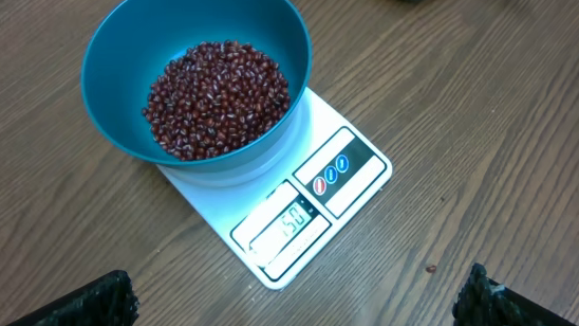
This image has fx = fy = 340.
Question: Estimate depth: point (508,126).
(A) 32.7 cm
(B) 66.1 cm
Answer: A

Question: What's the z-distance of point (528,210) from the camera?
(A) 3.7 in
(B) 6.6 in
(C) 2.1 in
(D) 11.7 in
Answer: D

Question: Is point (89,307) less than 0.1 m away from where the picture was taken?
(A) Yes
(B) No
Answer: A

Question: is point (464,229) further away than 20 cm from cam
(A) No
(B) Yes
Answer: B

